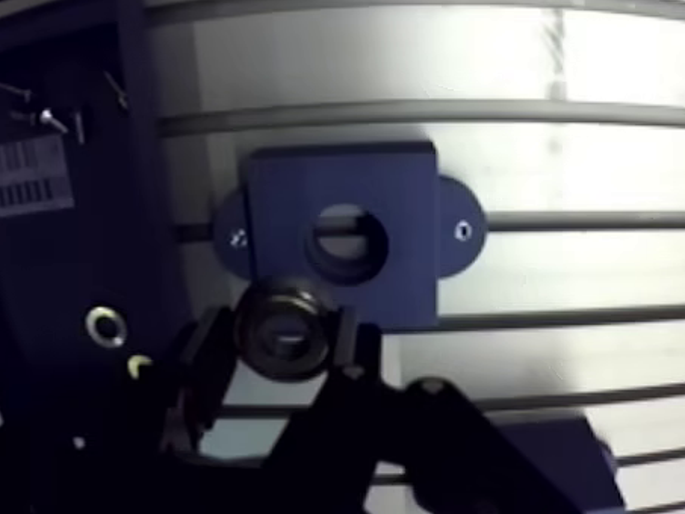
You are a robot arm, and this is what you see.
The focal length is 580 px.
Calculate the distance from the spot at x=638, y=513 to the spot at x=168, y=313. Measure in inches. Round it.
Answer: 12 inches
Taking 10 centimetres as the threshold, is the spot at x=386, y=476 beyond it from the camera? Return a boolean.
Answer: True
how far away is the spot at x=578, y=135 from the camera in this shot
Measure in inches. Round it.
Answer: 9 inches
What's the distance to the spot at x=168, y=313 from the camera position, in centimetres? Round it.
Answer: 27 centimetres
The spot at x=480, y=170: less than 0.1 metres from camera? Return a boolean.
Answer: False
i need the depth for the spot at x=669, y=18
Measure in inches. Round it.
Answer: 8 inches
